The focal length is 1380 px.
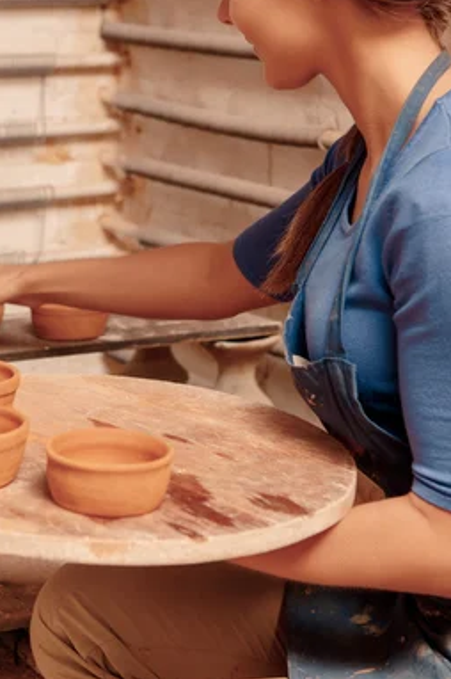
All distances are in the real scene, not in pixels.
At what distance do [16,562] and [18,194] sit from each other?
1964 mm

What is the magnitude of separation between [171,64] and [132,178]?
0.52 m

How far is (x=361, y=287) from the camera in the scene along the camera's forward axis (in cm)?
187

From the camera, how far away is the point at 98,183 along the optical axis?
5090 millimetres

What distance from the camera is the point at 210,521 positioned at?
5.65 ft

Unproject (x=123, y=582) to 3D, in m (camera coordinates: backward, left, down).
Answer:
(-2.24, 0.16, 0.39)

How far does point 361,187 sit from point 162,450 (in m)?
0.51

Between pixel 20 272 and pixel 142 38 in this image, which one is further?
pixel 142 38

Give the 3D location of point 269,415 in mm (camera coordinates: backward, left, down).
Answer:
(-2201, -69, 119)

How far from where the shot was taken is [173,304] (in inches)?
103

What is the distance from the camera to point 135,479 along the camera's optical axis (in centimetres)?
171

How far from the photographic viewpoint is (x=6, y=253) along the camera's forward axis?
4898 millimetres

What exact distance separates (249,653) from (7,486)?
0.55 metres

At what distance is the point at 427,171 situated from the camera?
1.77 m

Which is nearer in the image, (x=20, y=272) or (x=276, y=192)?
(x=20, y=272)

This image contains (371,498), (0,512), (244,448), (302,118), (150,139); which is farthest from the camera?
(150,139)

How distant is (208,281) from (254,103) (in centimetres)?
187

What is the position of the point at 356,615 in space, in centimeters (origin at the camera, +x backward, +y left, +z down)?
(-197, -18, 39)

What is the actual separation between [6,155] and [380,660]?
3293 mm

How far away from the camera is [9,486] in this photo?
1.83 meters

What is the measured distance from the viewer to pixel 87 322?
10.7ft

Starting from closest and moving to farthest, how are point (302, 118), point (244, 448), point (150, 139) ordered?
point (244, 448), point (302, 118), point (150, 139)

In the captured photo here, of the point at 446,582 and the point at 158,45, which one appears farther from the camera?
the point at 158,45
